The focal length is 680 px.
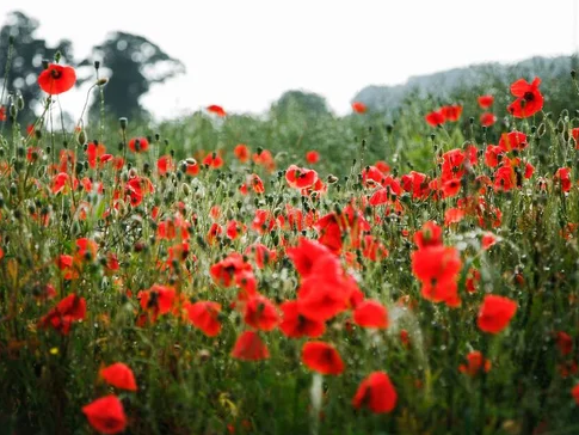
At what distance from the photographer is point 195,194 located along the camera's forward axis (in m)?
3.25

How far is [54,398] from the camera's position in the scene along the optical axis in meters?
2.10

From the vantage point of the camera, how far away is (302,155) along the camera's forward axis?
8.95m

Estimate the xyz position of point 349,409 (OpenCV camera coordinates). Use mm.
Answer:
(153, 491, 1728)

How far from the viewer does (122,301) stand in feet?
6.77

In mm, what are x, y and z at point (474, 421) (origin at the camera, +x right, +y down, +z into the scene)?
(492, 542, 1795)

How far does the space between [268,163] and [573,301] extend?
3.79 metres

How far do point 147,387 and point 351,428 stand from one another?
74cm

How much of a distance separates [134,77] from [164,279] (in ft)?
70.6

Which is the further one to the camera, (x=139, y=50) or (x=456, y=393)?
(x=139, y=50)

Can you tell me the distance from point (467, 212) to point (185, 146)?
6.66m

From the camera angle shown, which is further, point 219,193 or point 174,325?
point 219,193

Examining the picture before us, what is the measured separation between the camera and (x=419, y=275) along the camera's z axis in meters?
1.65

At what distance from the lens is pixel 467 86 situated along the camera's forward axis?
1112cm

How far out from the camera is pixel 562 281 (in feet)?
7.92

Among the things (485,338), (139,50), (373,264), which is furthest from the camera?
(139,50)

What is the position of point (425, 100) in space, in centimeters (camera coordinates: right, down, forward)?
(193, -165, 962)

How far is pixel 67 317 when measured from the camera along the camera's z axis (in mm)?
2066

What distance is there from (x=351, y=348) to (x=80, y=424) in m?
0.88

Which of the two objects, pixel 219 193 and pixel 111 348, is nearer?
pixel 111 348

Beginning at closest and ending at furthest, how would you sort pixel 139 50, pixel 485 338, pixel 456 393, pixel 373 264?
pixel 456 393 < pixel 485 338 < pixel 373 264 < pixel 139 50

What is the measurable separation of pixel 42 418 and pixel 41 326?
33 centimetres

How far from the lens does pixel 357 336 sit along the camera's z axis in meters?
2.30
